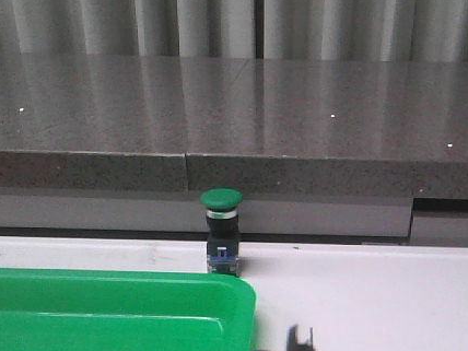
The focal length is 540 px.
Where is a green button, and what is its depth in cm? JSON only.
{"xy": [220, 200], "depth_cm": 47.2}
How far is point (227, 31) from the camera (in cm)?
109.6
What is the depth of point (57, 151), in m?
0.526
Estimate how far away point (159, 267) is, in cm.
51.6
